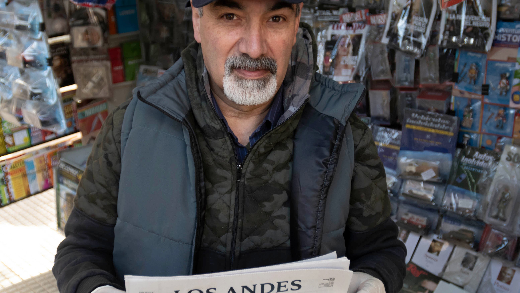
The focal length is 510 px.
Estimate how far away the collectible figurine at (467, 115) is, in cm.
272.9
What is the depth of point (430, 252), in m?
2.924
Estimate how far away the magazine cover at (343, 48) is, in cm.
293.2
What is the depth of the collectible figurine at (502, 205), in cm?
257.8
